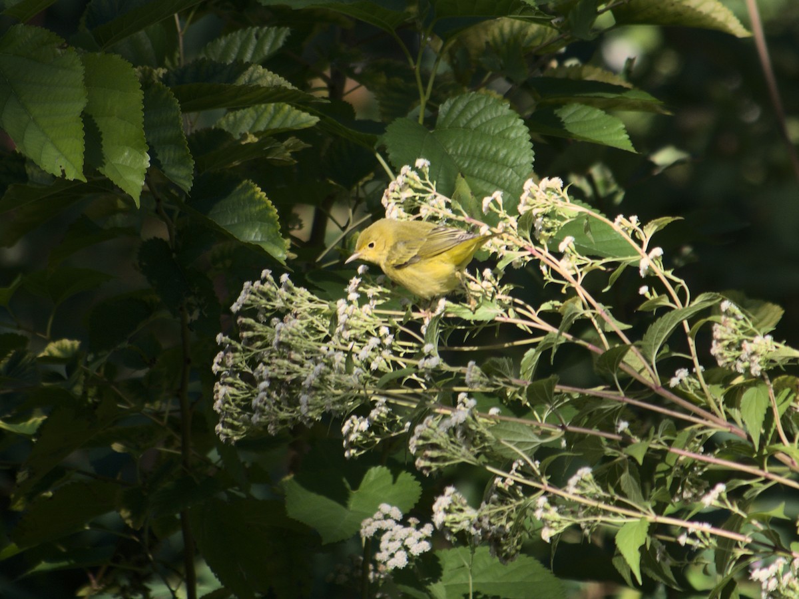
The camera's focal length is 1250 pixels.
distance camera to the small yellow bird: 99.1 cm
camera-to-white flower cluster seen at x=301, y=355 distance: 74.5 cm
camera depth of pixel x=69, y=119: 72.0 cm
